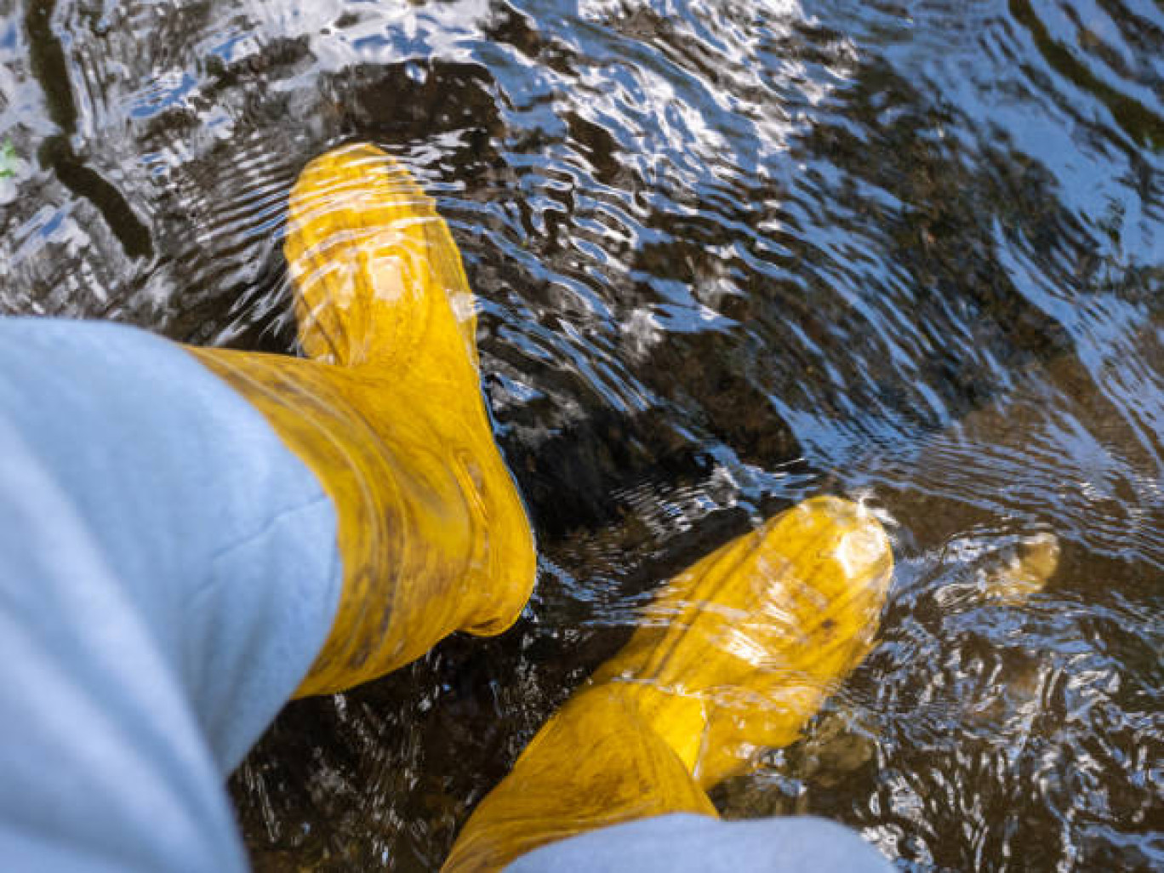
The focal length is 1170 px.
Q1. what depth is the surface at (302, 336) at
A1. 30.1 in

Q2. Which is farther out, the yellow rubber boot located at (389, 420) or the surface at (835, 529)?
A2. the surface at (835, 529)

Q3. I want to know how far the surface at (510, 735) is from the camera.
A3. 30.2 in

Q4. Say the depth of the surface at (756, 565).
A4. 30.7 in

